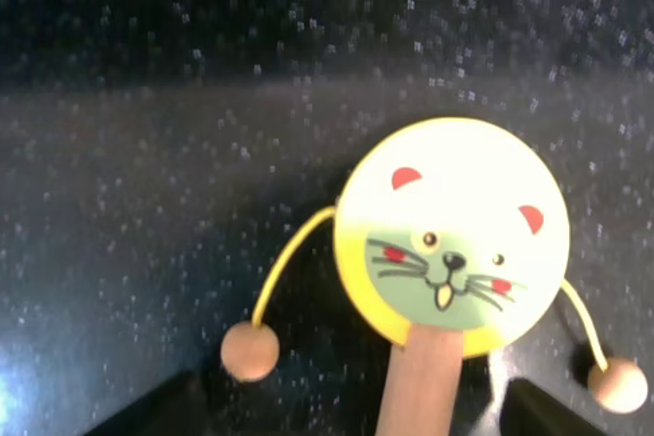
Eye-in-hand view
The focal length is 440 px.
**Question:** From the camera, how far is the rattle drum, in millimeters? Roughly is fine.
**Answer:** 84

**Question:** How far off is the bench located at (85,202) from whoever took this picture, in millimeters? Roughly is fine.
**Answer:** 94

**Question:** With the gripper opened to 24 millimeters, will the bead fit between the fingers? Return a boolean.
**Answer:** True

